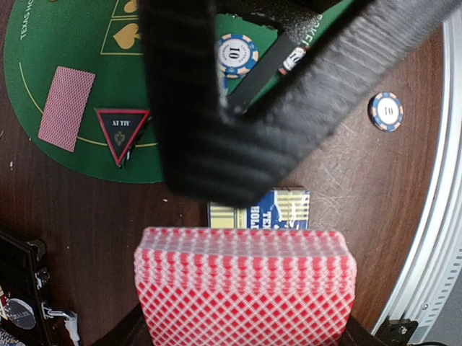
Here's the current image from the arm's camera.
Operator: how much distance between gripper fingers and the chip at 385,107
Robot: From the end effector fingertips to the chip at 385,107 it is 8.9 inches.
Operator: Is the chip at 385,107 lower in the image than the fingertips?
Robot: No.
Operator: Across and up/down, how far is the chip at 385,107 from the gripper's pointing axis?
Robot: The alignment correction needed for the chip at 385,107 in the gripper frame is 5.8 inches to the right and 2.7 inches up.
